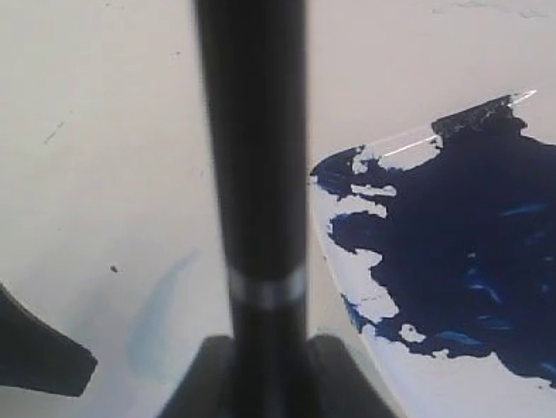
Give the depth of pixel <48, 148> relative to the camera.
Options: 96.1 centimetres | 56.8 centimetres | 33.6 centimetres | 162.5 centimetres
56.8 centimetres
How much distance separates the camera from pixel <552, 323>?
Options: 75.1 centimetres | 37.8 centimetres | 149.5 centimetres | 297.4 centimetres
37.8 centimetres
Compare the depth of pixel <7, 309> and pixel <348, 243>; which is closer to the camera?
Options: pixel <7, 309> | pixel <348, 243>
pixel <7, 309>
